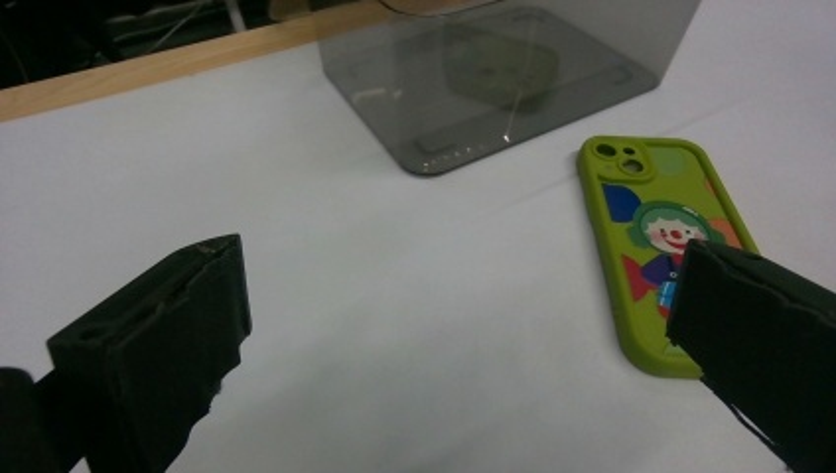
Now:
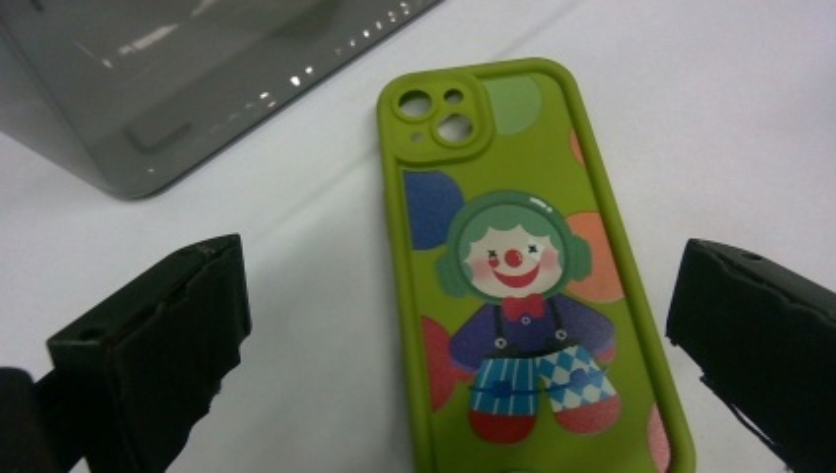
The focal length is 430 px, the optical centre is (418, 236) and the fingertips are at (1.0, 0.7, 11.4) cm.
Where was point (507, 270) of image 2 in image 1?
[673, 240]
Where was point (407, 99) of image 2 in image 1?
[600, 148]
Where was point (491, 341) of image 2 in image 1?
[667, 273]
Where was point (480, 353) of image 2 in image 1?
[660, 277]
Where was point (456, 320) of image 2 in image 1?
[643, 259]
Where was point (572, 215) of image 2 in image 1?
[711, 219]
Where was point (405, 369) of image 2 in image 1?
[610, 279]
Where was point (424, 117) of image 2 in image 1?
[613, 158]
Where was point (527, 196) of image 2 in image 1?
[681, 206]
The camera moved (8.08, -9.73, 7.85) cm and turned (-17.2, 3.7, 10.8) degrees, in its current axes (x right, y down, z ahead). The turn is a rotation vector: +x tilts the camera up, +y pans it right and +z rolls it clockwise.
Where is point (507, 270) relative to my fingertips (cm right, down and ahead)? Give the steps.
In image 1: (673, 240)
Lens distortion: small
With the camera's turn undone = (673, 240) rotated by (17.2, -3.7, -10.8) degrees = (634, 63)
Disparity in y = 63 - 270 = -207 px
Pixels from centre = 63 - 236 = -173 px
Depth = (focal length * move down - pixels from centre * move ahead) / disparity = (430 * (-9.73) - (-173) * 7.85) / (-207) = (-4183.9 - (-1358.05)) / (-207) = -2825.85 / (-207) = 13.7 cm
Right of the camera = (x - centre x) * depth / focal length = (507 - 418) * 13.7 / 430 = 2.8 cm
Down from the camera = (y - centre y) * depth / focal length = (270 - 236) * 13.7 / 430 = 1.1 cm
From the fingertips = (right, down, depth) - fingertips = (2.8, 1.1, 13.7) - (1.0, 0.7, 11.4) = (1.8, 0.4, 2.3) cm
If I closed now, would that point be between the fingertips? no
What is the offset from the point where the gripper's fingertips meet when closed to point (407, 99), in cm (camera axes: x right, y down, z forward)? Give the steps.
In image 1: (600, 148)
Lens distortion: small
With the camera's turn undone = (600, 148) rotated by (17.2, -3.7, -10.8) degrees = (555, -30)
Disparity in x = 555 - 407 = 148 px
Pixels from centre = 555 - 418 = 137 px
Depth = (focal length * move right - pixels from centre * move ahead) / disparity = (430 * 8.08 - 137 * 7.85) / 148 = (3474.4 - 1075.45) / 148 = 2398.95 / 148 = 16.2 cm
Right of the camera = (x - centre x) * depth / focal length = (407 - 418) * 16.2 / 430 = -0.4 cm
Down from the camera = (y - centre y) * depth / focal length = (99 - 236) * 16.2 / 430 = -5.2 cm
From the fingertips = (right, down, depth) - fingertips = (-0.4, -5.2, 16.2) - (1.0, 0.7, 11.4) = (-1.4, -5.9, 4.8) cm
If I closed now, would that point be between the fingertips? no
